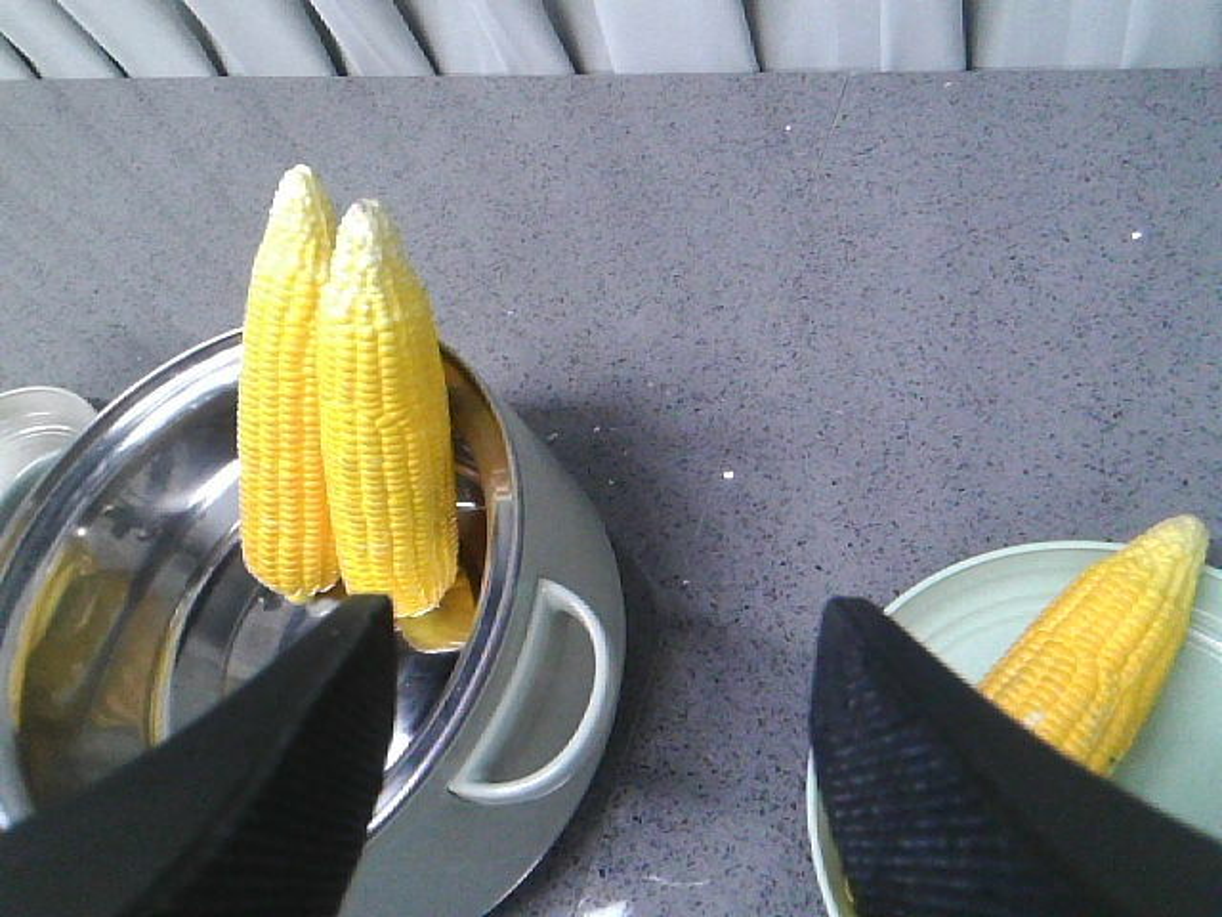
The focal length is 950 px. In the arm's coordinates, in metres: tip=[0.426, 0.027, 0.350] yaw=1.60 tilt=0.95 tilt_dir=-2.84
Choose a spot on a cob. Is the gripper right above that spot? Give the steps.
Cob: pixel (1083, 673)
Going straight down, the gripper lands at: (857, 884)
Error right in the image ≈ 0.086 m
Error up in the image ≈ 0.058 m
Image right, in the arm's axes = (cos(yaw), sin(yaw)) = (cos(1.60), sin(1.60)) = (-0.029, 1.000)
Image up, in the arm's axes = (-sin(yaw), cos(yaw)) = (-1.000, -0.029)
Move = error right × image right + error up × image up = 0.086 × (-0.029, 1.000) + 0.058 × (-1.000, -0.029) = (-0.060, 0.084) m
Goal = tip + move = (0.426, 0.027) + (-0.060, 0.084) = (0.366, 0.111) m
Distance to move = √((-0.060)² + 0.084²) = 0.103 m
Lined up (within 0.02 m)? 0.103 ≥ 0.02, so no
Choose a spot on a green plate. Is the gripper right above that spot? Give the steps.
Green plate: pixel (974, 606)
Going straight down, the gripper lands at: (857, 884)
Error right in the image ≈ 0.059 m
Error up in the image ≈ 0.096 m
Image right, in the arm's axes = (cos(yaw), sin(yaw)) = (cos(1.60), sin(1.60)) = (-0.029, 1.000)
Image up, in the arm's axes = (-sin(yaw), cos(yaw)) = (-1.000, -0.029)
Move = error right × image right + error up × image up = 0.059 × (-0.029, 1.000) + 0.096 × (-1.000, -0.029) = (-0.098, 0.056) m
Goal = tip + move = (0.426, 0.027) + (-0.098, 0.056) = (0.328, 0.083) m
Distance to move = √((-0.098)² + 0.056²) = 0.113 m
Lined up (within 0.02 m)? 0.113 ≥ 0.02, so no
